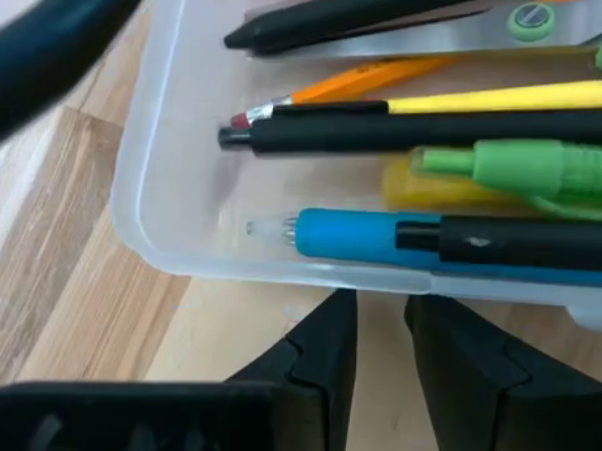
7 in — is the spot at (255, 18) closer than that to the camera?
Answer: yes
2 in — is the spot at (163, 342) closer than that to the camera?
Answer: no
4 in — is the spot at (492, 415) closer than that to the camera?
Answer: yes
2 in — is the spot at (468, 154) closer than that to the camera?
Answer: no
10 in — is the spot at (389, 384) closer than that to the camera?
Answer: yes
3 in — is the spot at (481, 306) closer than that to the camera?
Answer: no
